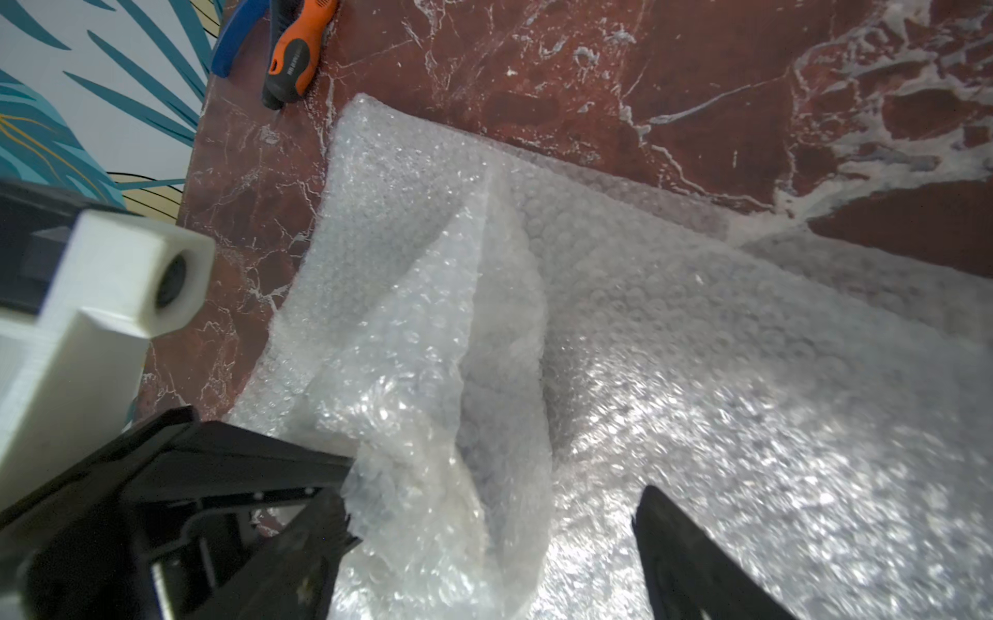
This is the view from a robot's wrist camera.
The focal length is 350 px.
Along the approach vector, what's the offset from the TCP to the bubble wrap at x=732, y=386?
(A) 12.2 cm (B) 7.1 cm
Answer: B
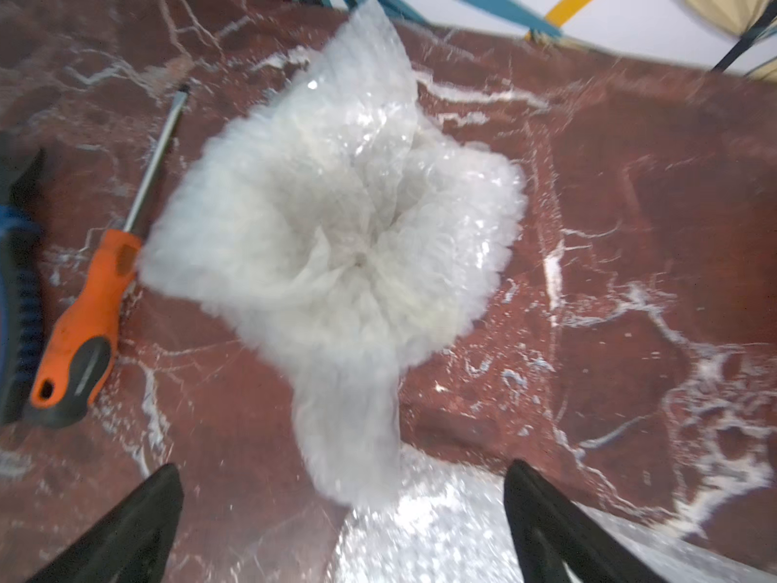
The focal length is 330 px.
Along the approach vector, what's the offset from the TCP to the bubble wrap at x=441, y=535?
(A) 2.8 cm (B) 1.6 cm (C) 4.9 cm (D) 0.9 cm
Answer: C
